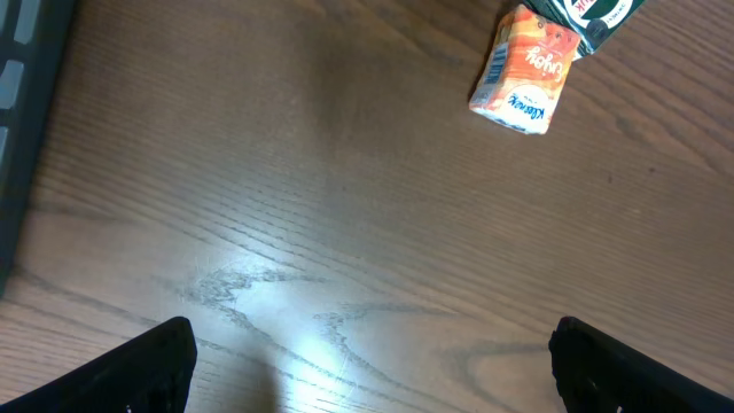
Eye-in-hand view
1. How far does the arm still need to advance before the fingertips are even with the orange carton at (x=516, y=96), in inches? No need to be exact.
~7 in
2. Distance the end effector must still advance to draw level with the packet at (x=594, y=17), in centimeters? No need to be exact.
~22 cm
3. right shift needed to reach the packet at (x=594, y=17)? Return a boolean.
true
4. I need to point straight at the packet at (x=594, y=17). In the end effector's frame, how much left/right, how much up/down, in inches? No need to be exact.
6 in right; 3 in up
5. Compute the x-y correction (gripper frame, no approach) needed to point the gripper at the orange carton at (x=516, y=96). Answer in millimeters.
100 mm right; 29 mm up
